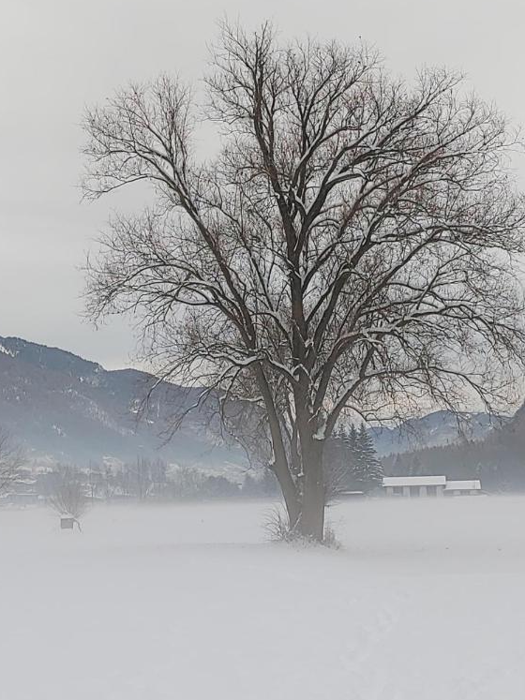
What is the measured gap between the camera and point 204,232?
65.0 ft

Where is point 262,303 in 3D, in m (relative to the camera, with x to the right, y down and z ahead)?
(-0.01, -1.15, 20.81)

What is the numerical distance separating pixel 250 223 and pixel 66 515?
2293 inches

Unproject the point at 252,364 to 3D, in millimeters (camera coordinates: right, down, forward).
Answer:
(-236, 359, 20437)

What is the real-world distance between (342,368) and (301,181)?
5.21 m

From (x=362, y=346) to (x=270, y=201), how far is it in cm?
444

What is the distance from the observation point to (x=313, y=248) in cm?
2152

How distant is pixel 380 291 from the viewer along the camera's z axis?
66.7 ft

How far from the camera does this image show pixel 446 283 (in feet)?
65.4

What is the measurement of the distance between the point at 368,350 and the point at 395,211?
336 cm

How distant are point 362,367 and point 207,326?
405cm

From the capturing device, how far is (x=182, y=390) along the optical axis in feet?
71.5

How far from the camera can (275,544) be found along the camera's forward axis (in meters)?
19.4

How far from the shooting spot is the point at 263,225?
21024 millimetres

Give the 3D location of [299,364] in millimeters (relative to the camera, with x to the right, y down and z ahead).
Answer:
(873, 331, 20079)

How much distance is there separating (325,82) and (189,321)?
6682mm

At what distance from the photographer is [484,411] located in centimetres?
2037

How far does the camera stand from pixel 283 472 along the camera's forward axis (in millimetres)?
20775
